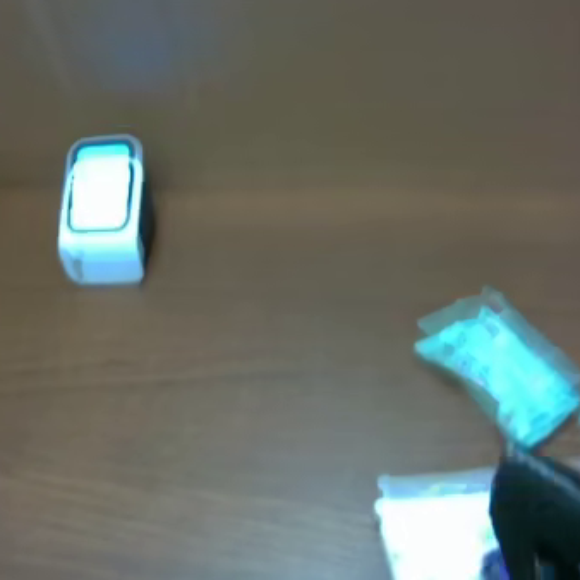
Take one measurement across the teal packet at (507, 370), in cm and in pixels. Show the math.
Real size: about 14.4 cm
Endpoints: (443, 309), (564, 423)
Size in the image = sqrt((564 - 443)^2 + (423 - 309)^2) = 166 px
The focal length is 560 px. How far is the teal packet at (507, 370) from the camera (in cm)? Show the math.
Depth = focal length * real size / size in the image = 560 * 14.4 / 166 = 48.6 cm
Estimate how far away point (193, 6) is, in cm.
54.1
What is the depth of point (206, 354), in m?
0.552
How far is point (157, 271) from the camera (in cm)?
63.2
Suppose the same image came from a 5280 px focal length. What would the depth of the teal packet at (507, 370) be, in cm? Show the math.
Depth = focal length * real size / size in the image = 5280 * 14.4 / 166 = 458.0 cm
